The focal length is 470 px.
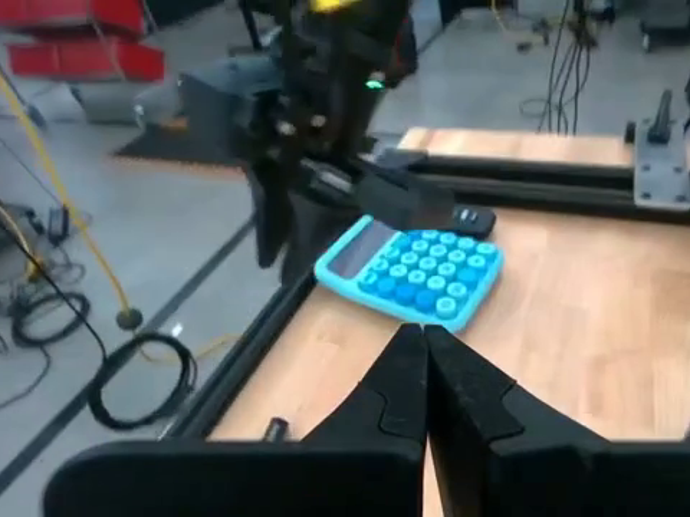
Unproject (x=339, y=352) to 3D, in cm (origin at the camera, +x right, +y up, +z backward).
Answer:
(-0.3, -7.9, -39.5)

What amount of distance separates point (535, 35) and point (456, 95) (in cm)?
120.1

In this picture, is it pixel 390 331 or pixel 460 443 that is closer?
pixel 460 443

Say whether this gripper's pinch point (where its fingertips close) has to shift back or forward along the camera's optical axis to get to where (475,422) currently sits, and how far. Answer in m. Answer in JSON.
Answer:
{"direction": "back", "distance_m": 0.044}

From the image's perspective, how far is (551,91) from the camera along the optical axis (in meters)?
2.606

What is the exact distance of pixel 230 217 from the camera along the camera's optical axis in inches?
89.06

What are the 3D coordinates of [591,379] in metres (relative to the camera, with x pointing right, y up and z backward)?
(0.180, -0.089, -0.322)

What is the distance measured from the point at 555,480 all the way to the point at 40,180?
352.8cm

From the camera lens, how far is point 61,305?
201.4 cm

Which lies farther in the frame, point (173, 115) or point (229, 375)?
point (173, 115)

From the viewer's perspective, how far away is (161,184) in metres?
2.689

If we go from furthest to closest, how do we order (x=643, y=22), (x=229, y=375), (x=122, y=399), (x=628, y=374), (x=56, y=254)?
(x=643, y=22) > (x=56, y=254) > (x=122, y=399) > (x=229, y=375) > (x=628, y=374)

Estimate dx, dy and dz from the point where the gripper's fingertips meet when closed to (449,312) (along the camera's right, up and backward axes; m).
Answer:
(0.063, -0.023, -0.260)

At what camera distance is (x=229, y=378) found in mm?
378

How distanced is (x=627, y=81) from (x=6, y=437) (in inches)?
133.84

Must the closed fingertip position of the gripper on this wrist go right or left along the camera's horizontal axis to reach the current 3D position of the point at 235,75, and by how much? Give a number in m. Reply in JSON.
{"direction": "left", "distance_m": 0.071}

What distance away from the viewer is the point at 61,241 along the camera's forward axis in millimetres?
2421

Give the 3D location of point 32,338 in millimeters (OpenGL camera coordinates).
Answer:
(-1189, -306, -1882)

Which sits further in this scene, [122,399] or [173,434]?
[122,399]

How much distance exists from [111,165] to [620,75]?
3.211m

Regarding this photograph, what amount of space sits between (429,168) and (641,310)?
29.1 cm

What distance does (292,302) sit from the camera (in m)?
0.441

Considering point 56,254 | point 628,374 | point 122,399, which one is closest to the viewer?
point 628,374

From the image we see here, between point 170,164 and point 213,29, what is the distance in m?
2.874

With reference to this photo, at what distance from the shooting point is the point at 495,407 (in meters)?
0.063

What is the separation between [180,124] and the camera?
3.349 meters

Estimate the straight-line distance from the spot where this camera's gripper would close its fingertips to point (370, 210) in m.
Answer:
0.137
